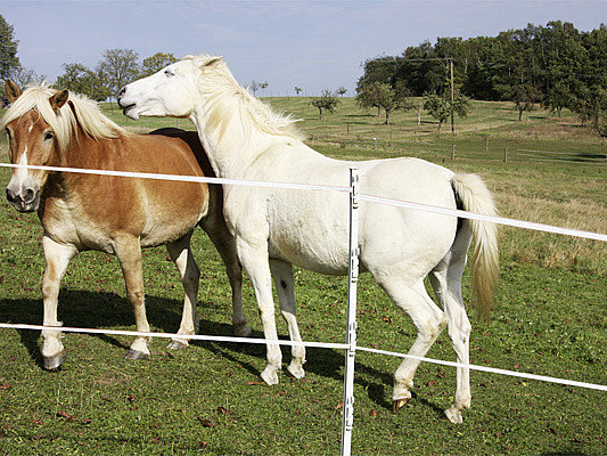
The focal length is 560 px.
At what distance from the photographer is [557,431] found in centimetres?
479

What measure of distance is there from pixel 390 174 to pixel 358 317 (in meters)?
4.00

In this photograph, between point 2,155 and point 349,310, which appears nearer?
point 349,310

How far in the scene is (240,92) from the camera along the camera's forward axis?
588 cm

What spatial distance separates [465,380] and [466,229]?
129 centimetres

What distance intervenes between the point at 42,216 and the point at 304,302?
15.3 feet

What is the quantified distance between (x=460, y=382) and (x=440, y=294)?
77 cm

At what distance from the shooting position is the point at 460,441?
14.6ft

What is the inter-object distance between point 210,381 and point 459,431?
2.25 meters

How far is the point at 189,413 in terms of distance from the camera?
14.5 ft

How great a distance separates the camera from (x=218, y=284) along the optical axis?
9401 millimetres

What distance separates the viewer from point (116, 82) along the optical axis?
5505 centimetres

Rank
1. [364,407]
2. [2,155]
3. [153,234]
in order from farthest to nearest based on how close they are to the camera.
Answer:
[2,155], [153,234], [364,407]

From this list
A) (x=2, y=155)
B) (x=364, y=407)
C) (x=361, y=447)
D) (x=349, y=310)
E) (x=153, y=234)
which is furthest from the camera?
(x=2, y=155)

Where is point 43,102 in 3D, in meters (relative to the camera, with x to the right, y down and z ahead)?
(-2.23, -1.08, 4.73)

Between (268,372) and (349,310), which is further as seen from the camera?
(268,372)

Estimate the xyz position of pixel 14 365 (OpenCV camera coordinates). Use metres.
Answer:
(-2.64, 1.25, 5.02)

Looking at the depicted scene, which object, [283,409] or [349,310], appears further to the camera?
[283,409]

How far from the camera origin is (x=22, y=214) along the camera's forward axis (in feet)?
40.7

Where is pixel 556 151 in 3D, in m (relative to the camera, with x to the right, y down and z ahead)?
(21.22, -6.46, 47.25)

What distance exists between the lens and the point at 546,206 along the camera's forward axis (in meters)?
20.6

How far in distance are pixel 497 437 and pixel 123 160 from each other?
4346mm

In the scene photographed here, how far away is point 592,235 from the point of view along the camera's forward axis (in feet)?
10.3
